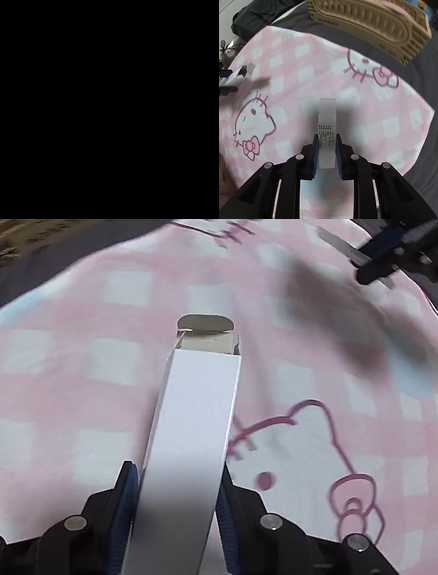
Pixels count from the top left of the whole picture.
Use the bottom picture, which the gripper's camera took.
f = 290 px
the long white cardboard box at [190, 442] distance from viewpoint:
9.9 centimeters
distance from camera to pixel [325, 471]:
19.6 centimeters
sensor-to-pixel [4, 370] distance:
15.5 centimeters
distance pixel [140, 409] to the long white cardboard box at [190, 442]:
8.9 centimeters
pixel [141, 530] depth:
8.9 centimeters
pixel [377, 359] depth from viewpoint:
24.4 centimeters
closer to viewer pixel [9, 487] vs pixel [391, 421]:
pixel [9, 487]
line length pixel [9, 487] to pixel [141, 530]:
10.5 centimeters
